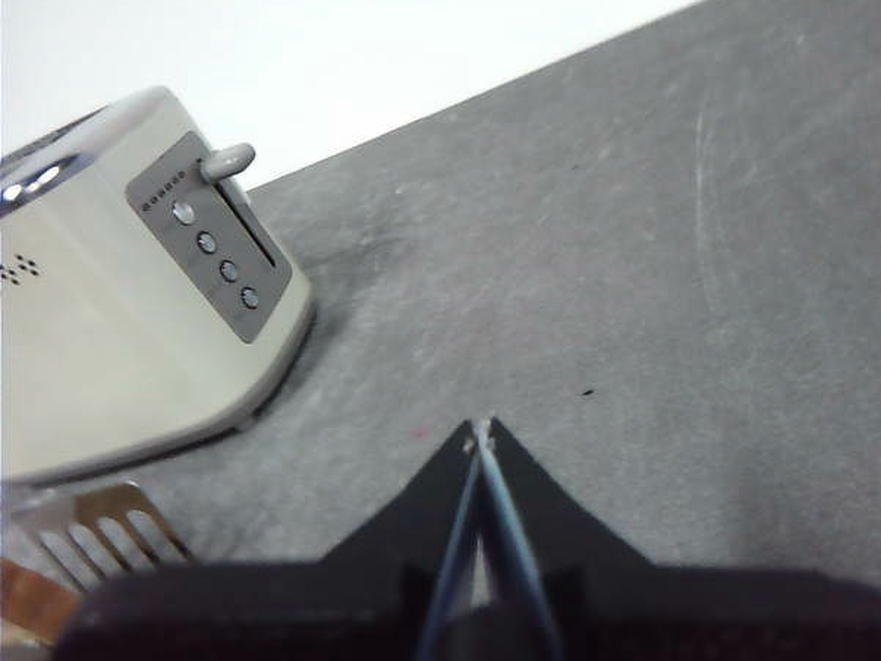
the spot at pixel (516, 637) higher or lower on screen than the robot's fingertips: Lower.
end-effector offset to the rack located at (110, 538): Left 8 in; down 6 in; forward 7 in.
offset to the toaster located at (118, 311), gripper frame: Left 7 in; down 2 in; forward 9 in.
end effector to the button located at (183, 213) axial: 10 in.
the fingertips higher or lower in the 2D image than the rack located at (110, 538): Higher.
